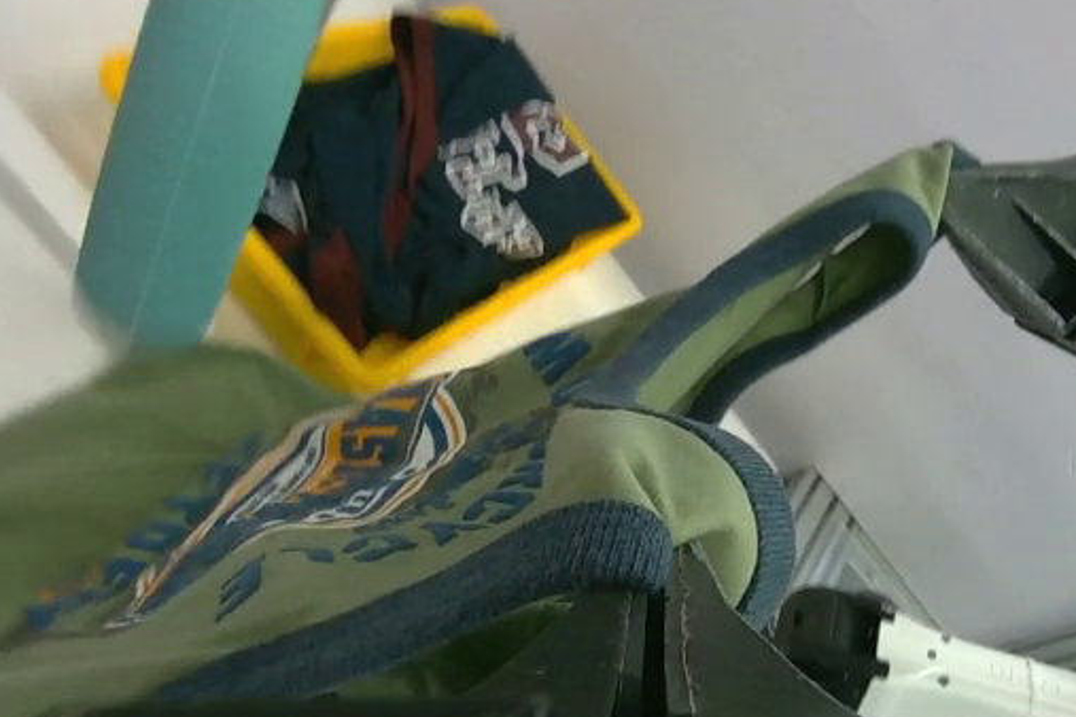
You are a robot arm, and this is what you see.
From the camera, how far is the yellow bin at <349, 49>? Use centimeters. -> roughly 62 cm
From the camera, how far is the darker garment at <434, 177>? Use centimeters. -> roughly 61 cm
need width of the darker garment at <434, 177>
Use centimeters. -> roughly 19 cm
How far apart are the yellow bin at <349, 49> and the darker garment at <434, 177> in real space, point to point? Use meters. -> roughly 0.12 m
